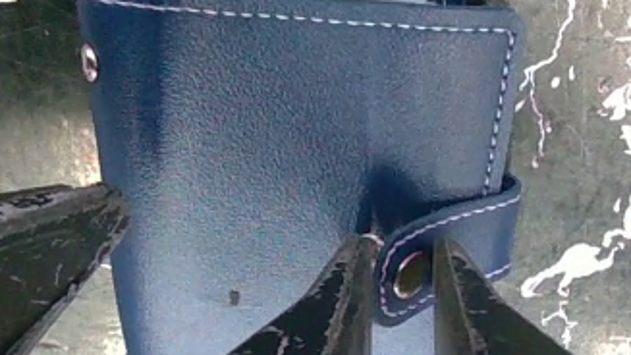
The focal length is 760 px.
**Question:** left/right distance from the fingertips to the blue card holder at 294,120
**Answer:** left: 20 mm

